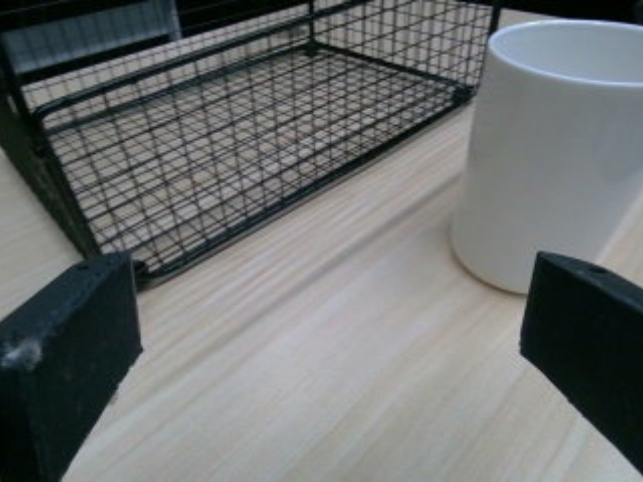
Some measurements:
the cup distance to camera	156mm
